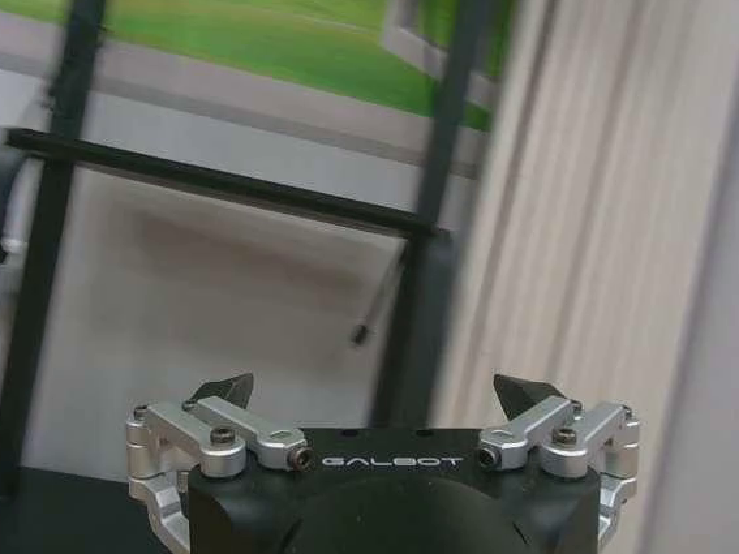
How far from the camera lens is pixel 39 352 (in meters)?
0.689

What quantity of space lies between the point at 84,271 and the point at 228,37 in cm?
43.4

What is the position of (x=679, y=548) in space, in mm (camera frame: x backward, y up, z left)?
(-771, -400, -456)

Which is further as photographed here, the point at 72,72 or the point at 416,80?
the point at 416,80

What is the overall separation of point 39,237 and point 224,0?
1.483 feet

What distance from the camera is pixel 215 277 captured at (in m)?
0.815

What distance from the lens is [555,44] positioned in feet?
2.399

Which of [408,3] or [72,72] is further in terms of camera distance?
[408,3]

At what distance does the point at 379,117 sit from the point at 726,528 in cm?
77.1

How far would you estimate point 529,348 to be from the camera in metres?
0.751

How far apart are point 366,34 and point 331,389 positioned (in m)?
0.588

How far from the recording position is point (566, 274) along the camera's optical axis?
75.3 centimetres

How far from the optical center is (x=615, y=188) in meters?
0.752

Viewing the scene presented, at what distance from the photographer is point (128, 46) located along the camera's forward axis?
0.761 meters

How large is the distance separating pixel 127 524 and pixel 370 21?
843 millimetres

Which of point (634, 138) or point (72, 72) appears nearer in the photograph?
point (72, 72)

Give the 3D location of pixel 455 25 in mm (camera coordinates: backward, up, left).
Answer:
(-712, 354, -121)

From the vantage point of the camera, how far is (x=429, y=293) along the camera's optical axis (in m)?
0.598

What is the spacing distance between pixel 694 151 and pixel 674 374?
0.339m

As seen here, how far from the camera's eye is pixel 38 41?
28.99 inches

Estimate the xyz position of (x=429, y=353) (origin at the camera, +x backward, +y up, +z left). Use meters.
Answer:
(-0.591, -0.089, -0.068)
